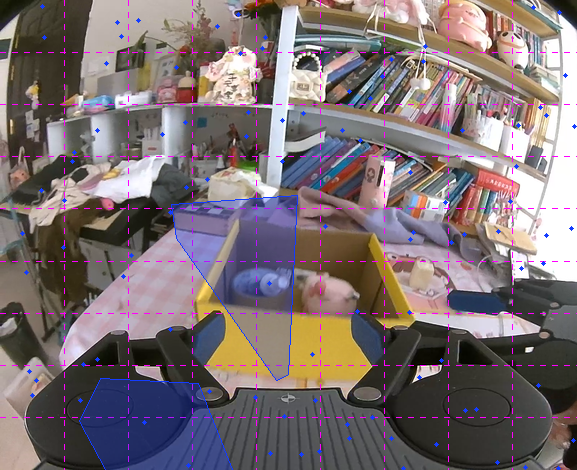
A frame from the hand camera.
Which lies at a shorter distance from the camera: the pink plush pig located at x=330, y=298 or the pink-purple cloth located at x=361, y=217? The pink plush pig
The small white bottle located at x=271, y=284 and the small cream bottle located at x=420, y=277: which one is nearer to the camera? The small white bottle
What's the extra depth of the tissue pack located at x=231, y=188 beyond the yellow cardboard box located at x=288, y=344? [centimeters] 32.7 cm
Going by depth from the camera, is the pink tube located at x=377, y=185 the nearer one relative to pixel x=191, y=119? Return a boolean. True
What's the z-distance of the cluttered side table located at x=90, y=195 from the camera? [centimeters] 62.1 cm
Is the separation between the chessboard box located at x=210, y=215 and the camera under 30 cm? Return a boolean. False
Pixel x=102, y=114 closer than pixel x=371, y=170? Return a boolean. False
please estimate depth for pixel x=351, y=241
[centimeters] 44.4 cm
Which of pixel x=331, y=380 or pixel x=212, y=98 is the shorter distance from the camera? Pixel x=331, y=380
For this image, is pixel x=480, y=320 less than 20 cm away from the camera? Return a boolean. False
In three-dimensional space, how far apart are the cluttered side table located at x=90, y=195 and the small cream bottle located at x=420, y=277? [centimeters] 88.7 cm
